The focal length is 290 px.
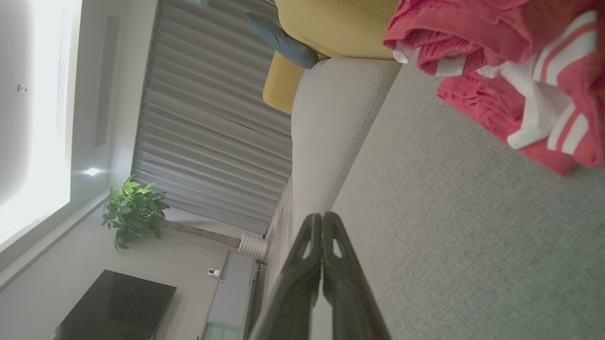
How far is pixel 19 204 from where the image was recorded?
8.897 ft

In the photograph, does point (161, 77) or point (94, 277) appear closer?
point (94, 277)

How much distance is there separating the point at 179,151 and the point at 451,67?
13.988 feet

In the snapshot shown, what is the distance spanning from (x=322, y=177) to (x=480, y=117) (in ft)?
1.797

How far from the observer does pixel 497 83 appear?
0.171 m

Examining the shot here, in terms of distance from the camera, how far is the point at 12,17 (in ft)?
7.013

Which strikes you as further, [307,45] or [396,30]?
[307,45]

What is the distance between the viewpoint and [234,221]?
4481mm

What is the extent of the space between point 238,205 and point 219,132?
1124 millimetres

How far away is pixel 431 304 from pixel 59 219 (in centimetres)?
422.4

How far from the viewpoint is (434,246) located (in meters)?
0.201

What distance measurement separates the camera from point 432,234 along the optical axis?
0.207 meters

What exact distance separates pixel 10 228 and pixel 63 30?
1861mm

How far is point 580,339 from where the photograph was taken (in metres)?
0.105

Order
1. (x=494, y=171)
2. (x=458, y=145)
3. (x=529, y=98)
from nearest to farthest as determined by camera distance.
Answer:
(x=529, y=98) → (x=494, y=171) → (x=458, y=145)

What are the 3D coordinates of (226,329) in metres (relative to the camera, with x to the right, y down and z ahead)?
(-0.680, 1.418, 2.426)

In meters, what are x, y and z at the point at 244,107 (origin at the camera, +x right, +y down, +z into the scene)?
(-0.757, -0.810, 3.872)

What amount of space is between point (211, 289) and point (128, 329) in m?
0.925

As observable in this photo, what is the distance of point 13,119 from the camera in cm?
242.1

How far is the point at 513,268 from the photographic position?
14.2cm

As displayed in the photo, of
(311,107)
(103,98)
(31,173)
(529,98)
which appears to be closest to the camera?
(529,98)

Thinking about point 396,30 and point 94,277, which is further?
point 94,277

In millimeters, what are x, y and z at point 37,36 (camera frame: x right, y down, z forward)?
(-2111, -1063, 2393)
